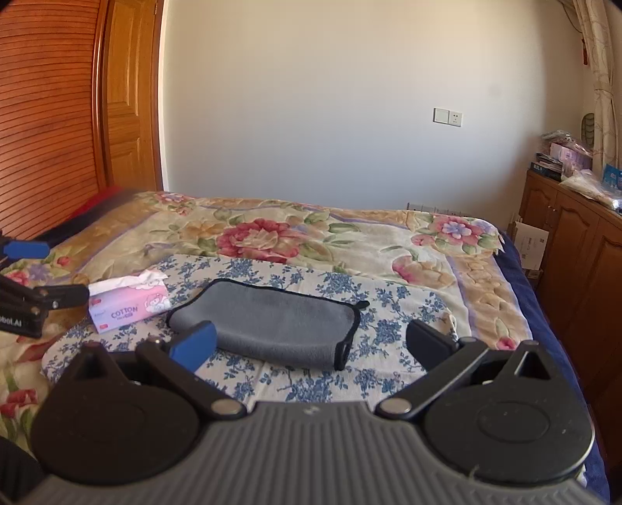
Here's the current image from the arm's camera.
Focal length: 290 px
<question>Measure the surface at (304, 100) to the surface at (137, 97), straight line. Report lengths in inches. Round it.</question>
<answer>44 in</answer>
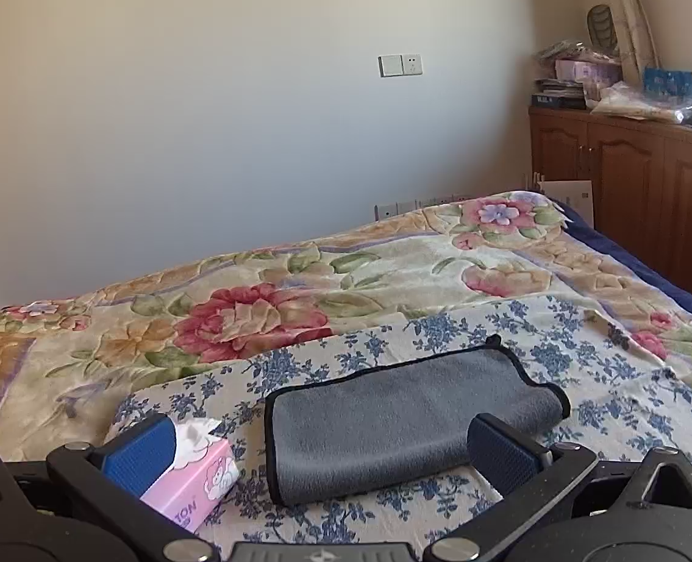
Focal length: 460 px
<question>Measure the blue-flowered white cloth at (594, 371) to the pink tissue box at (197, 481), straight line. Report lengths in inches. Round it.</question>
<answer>18 in</answer>
